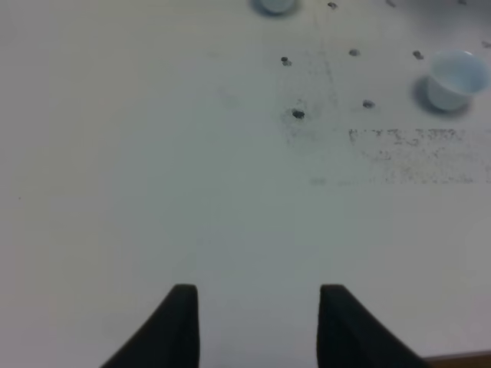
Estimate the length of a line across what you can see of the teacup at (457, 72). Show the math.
True size ≈ 5.1 cm
Edge pixels: (457, 50), (457, 110)
Size in the image = 110 − 50 = 60 px
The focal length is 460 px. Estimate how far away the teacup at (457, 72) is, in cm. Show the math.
Distance from the camera = focal length × true size ÷ size in the image = 460 × 5.1 ÷ 60 = 39.1 cm
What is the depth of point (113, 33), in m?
0.428
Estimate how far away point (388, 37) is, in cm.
43.9
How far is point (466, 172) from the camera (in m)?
0.364
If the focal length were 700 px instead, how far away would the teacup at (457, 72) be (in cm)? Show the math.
Distance from the camera = focal length × true size ÷ size in the image = 700 × 5.1 ÷ 60 = 59.5 cm
